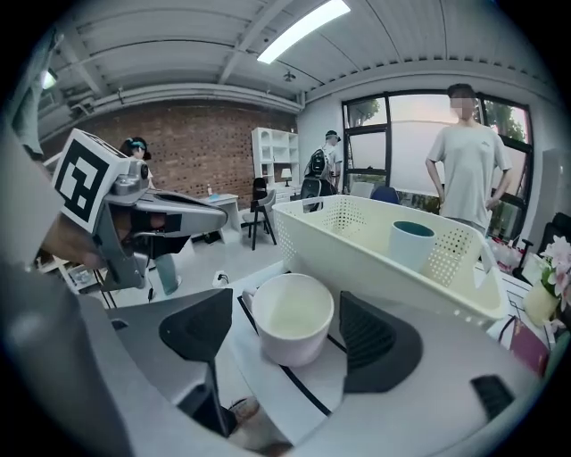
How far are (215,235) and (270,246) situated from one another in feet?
3.695

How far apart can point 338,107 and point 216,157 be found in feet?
8.452

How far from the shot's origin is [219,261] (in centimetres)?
166.6

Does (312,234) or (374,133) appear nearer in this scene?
(312,234)

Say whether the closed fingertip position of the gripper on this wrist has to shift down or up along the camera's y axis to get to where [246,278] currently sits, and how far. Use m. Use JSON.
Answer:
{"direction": "down", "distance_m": 0.065}

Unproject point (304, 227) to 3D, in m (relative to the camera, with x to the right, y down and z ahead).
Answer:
(0.027, 0.001, 0.191)

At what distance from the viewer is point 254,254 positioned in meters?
1.818

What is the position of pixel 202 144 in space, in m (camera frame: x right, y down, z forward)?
(-1.412, -1.404, 1.883)

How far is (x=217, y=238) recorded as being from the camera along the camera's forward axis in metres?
2.276

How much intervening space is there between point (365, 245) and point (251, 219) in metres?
1.677

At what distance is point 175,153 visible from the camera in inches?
65.32

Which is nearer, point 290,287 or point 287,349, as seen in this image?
point 287,349

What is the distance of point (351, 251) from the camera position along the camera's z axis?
0.128 meters

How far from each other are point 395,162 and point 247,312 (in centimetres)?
287.2

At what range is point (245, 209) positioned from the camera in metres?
2.752

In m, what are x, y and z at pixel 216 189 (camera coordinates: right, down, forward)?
(-1.269, -0.672, 2.269)

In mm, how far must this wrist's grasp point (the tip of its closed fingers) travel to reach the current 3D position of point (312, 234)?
96

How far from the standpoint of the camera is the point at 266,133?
228.9cm

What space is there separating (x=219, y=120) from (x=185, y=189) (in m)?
1.389

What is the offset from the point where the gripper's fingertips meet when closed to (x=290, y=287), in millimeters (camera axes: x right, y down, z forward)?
(13, 20, 45)

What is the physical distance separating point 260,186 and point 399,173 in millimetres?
2557

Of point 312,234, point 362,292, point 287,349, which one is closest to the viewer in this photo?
point 287,349

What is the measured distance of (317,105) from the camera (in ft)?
7.663

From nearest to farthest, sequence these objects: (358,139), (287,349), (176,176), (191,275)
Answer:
1. (287,349)
2. (191,275)
3. (176,176)
4. (358,139)

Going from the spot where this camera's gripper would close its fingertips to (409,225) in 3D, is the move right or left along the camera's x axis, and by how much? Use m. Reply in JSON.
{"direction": "right", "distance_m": 0.247}

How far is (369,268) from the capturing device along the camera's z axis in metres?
0.113

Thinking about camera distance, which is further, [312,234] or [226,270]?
[226,270]
